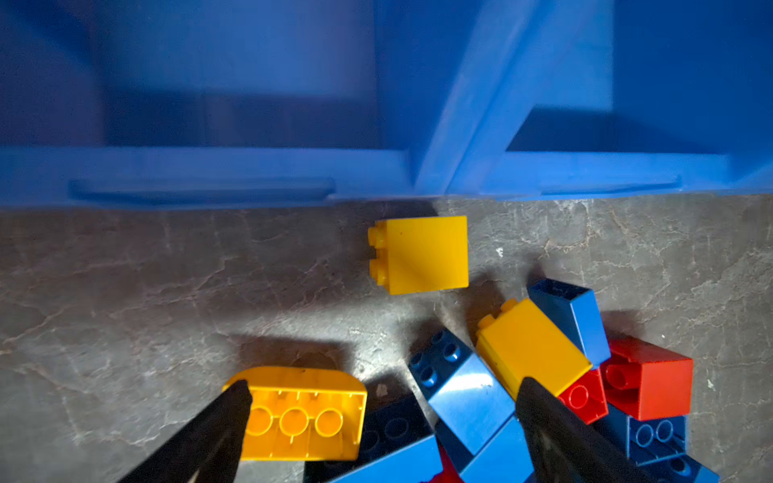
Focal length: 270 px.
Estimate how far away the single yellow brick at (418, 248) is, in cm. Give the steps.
Real size ≈ 3.2 cm
Edge pixels: (417, 218), (420, 292)
Size in pixels = √((420 − 417)² + (292 − 218)²) = 74 px
Distance = focal length × real size ÷ size in pixels = 270 × 3.2 ÷ 74 = 11.7 cm
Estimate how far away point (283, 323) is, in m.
0.143
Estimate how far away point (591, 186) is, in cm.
11.9
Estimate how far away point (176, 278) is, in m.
0.132
